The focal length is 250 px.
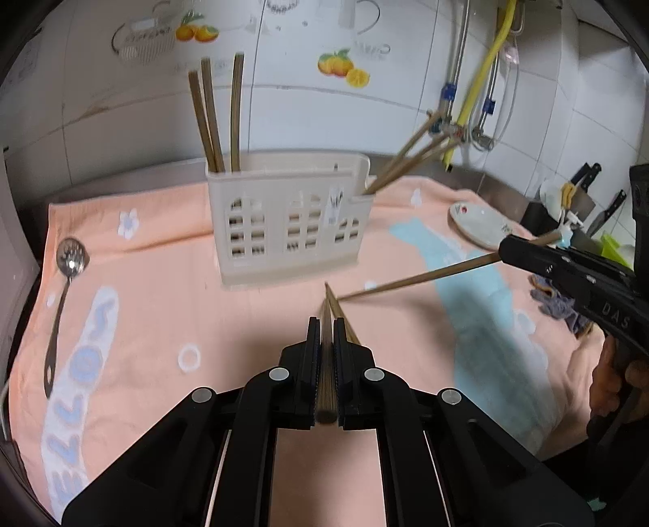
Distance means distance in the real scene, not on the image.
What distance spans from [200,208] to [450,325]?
1.266 feet

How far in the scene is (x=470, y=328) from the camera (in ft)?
0.93

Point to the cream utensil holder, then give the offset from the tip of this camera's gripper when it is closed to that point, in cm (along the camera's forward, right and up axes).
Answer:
(291, 227), offset (13.2, -3.8, 7.2)

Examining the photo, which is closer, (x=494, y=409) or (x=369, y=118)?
(x=494, y=409)

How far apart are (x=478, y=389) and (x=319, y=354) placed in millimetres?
232

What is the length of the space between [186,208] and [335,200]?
0.23m

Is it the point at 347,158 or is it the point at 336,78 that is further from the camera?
the point at 336,78

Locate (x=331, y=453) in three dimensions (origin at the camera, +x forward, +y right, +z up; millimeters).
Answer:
(159, 4, -155)

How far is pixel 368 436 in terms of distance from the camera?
0.569ft

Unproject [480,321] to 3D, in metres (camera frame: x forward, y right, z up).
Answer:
(0.295, 0.215, -0.083)

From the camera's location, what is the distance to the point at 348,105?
1.218 feet

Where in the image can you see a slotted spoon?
(66, 284)

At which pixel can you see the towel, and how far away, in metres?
(161, 315), 0.232 metres

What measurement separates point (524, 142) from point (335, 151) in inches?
20.90

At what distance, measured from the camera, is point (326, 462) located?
5.99 inches

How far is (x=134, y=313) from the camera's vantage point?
22.4cm

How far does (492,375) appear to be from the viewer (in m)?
0.23

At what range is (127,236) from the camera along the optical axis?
29.3cm

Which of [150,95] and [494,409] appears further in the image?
[150,95]

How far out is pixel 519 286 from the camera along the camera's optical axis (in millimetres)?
365
